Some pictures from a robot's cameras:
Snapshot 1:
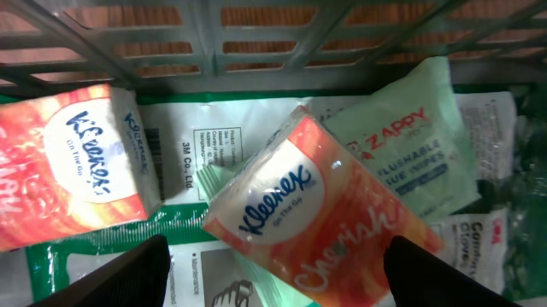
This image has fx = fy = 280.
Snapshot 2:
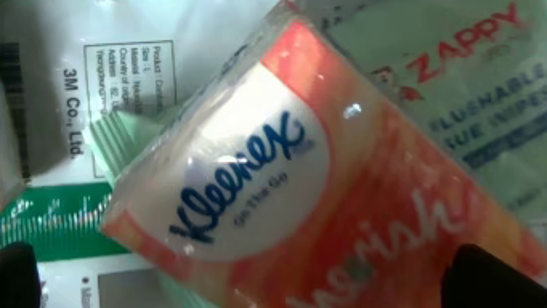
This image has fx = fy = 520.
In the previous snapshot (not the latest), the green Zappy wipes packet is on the right.
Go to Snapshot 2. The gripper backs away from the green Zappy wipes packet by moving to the left.
